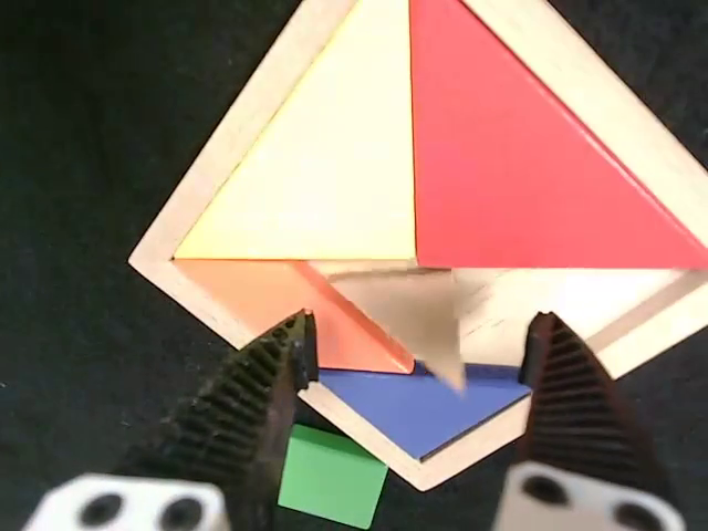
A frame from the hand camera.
Camera distance of the big yellow triangle seen at (x=322, y=166)?
About 0.126 metres from the camera.
The orange triangle seen at (x=277, y=299) or the big red triangle seen at (x=521, y=154), farther from camera?
The orange triangle is more distant.
The spot at (x=261, y=204) — depth?
Somewhere near 0.132 metres.
Estimate depth: the spot at (x=302, y=94).
It's 0.119 metres away.
Say which is nearer to the lens: the spot at (x=704, y=419) or the spot at (x=623, y=115).
The spot at (x=623, y=115) is nearer.
How far is the spot at (x=358, y=366) from the big red triangle seen at (x=521, y=154)?
0.075 metres
